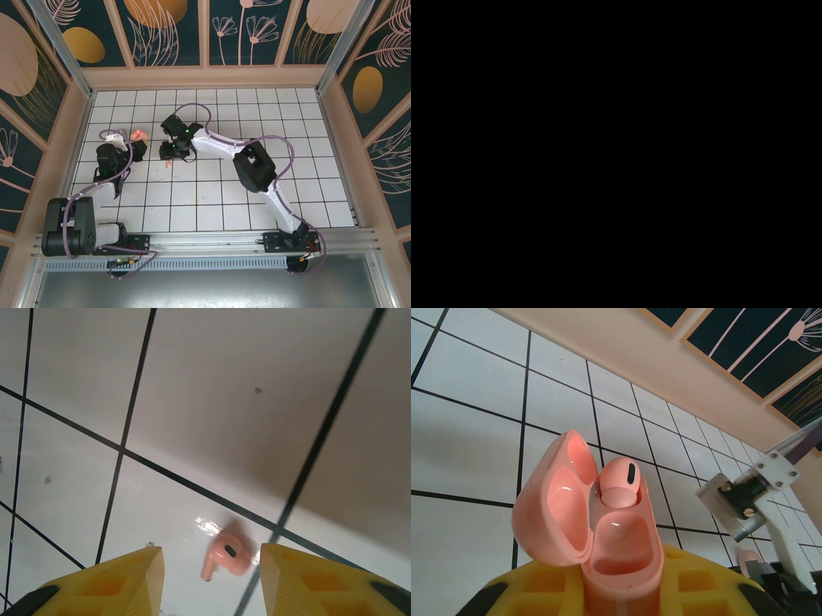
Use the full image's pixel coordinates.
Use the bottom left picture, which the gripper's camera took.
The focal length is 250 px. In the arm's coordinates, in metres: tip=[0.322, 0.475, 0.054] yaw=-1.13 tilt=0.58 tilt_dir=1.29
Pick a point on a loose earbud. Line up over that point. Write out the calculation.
Loose earbud: pixel (226, 557)
Going straight down, the gripper lands at: (243, 526)
Error right in the image: about -0.005 m
Error up in the image: about -0.012 m
Image right, in the arm's axes = (cos(yaw), sin(yaw)) = (cos(-1.13), sin(-1.13)) = (0.427, -0.904)
Image up, in the arm's axes = (-sin(yaw), cos(yaw)) = (0.904, 0.427)
Move = error right * image right + error up * image up = -0.005 * (0.427, -0.904) + (-0.012) * (0.904, 0.427) = (-0.013, -0.001) m
Target = tip + move = (0.322, 0.475) + (-0.013, -0.001) = (0.309, 0.474) m
Length of the move = sqrt((-0.013)^2 + (-0.001)^2) = 0.013 m
Already lined up (within 0.02 m)? 0.013 < 0.02, so yes
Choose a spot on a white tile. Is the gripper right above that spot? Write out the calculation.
White tile: pixel (160, 513)
Going straight down, the gripper lands at: (243, 526)
Error right in the image: about -0.050 m
Error up in the image: about 0.002 m
Image right, in the arm's axes = (cos(yaw), sin(yaw)) = (cos(-1.13), sin(-1.13)) = (0.427, -0.904)
Image up, in the arm's axes = (-sin(yaw), cos(yaw)) = (0.904, 0.427)
Move = error right * image right + error up * image up = -0.050 * (0.427, -0.904) + 0.002 * (0.904, 0.427) = (-0.020, 0.046) m
Target = tip + move = (0.322, 0.475) + (-0.020, 0.046) = (0.302, 0.521) m
Length of the move = sqrt((-0.020)^2 + 0.046^2) = 0.050 m
Lined up (within 0.02 m)? 0.050 >= 0.02, so no
